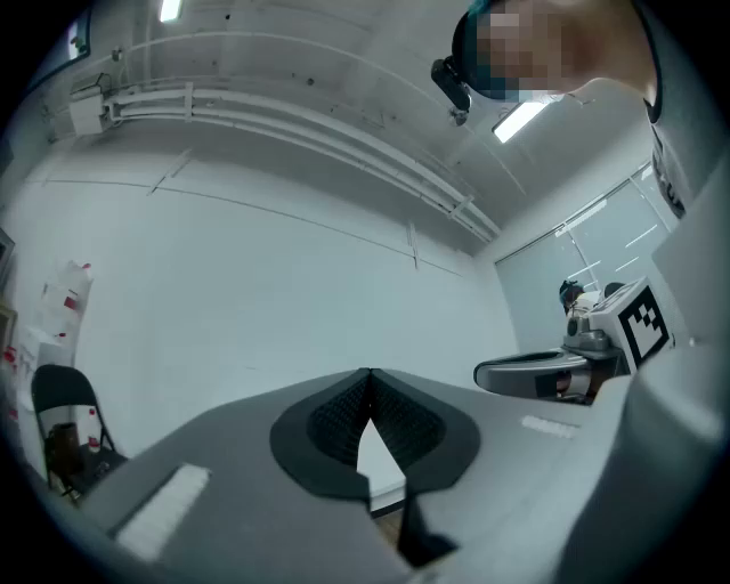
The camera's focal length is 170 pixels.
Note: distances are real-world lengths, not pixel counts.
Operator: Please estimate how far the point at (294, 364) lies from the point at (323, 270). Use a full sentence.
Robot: Measured point to point, the point at (294, 364) and the point at (323, 270) are 0.6 metres apart.
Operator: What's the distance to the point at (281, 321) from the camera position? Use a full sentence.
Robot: The camera sees the point at (281, 321) at a depth of 0.9 metres.
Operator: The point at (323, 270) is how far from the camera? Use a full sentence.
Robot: The distance from the camera to the point at (323, 270) is 1.1 metres.
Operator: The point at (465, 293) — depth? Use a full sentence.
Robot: The camera is separated from the point at (465, 293) by 1.9 metres.
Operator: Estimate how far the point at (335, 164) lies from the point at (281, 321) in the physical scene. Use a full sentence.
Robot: The Euclidean distance from the point at (281, 321) to the point at (335, 164) measures 1.8 metres.
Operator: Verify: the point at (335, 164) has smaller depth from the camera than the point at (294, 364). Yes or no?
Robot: No.
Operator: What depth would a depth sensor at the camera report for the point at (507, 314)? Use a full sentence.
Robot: From the lens, the point at (507, 314) is about 1.8 metres away.
